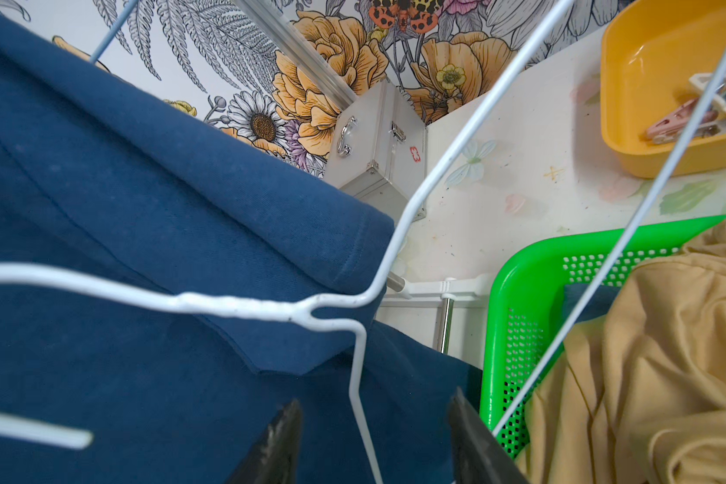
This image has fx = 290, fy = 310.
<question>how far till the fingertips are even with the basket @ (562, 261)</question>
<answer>That'd be 212 mm.</answer>
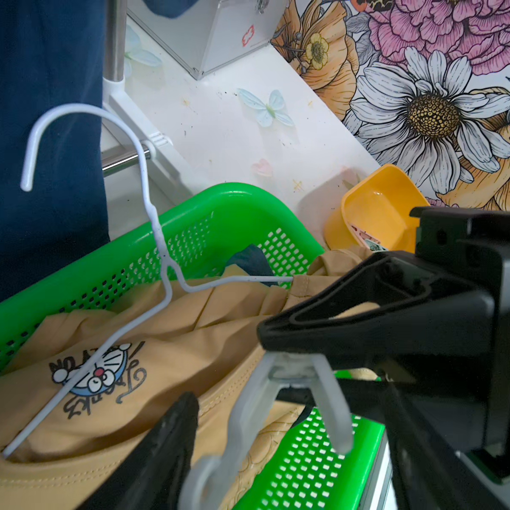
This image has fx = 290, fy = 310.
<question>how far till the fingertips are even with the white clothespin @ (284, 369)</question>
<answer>That'd be 13 mm.</answer>
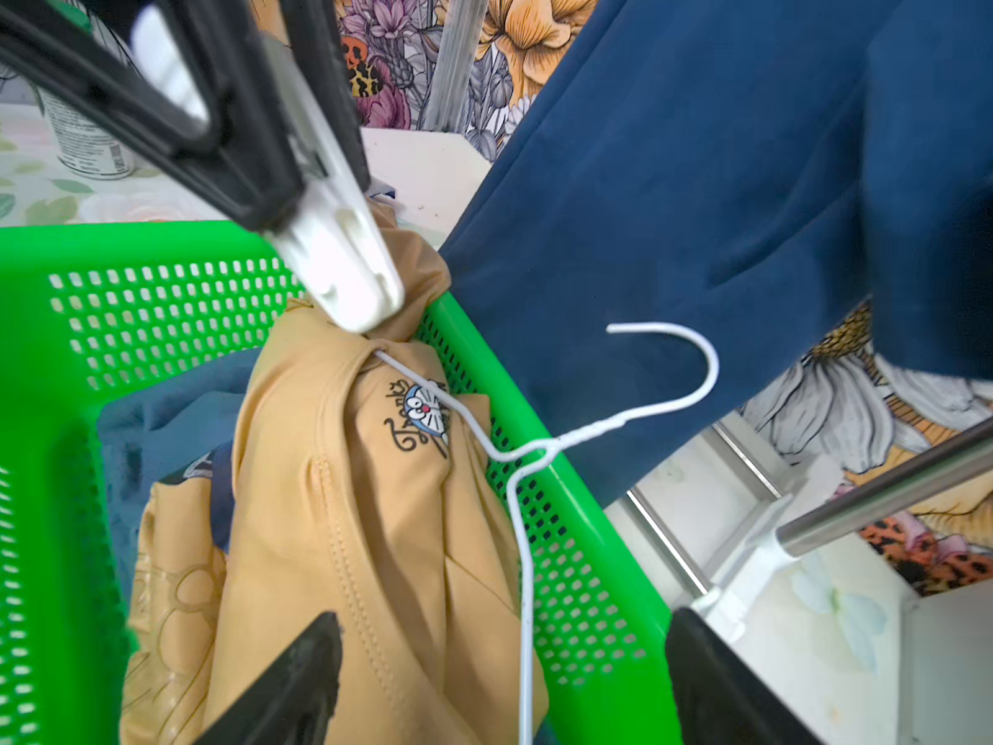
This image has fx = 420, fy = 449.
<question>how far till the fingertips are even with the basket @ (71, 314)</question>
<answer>That'd be 142 mm.</answer>
